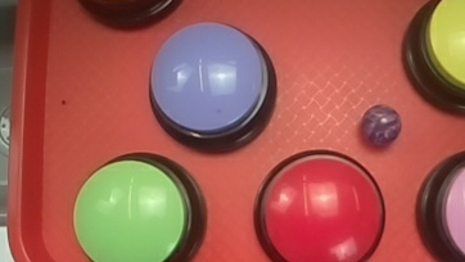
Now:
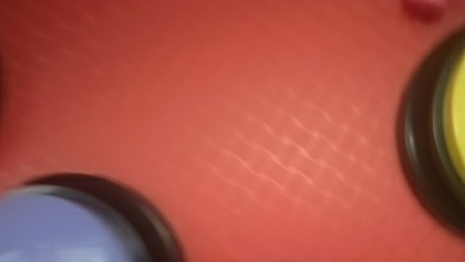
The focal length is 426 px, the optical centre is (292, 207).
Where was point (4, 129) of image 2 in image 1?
[189, 2]
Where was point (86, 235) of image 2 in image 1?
[242, 48]
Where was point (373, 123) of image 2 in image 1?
[391, 36]
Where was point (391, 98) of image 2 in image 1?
[402, 25]
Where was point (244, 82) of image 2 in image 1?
[326, 3]
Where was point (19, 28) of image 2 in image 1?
out of view
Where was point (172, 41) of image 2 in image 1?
out of view
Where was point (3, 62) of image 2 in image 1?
out of view
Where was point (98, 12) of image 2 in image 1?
out of view
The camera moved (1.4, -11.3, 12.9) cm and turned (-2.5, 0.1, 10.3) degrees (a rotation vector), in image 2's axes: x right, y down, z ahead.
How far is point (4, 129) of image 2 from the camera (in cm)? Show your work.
Same point in image 1: (189, 2)
Lens distortion: too large to triangulate
Depth by eye ~ 16.4 cm
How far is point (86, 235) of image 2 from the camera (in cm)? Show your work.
Same point in image 1: (242, 48)
Lens distortion: small
Corrected for the turn = (242, 48) rotated by (2.5, -0.1, -10.3) degrees = (211, 38)
Shift in y = 38 - 235 = -197 px
Pixels from centre = 38 - 207 = -169 px
Depth = (focal length * move down - pixels from centre * move ahead) / shift = (426 * (-11.3) - (-169) * 12.9) / (-197) = (-4813.8 - (-2180.1)) / (-197) = -2633.7 / (-197) = 13.4 cm
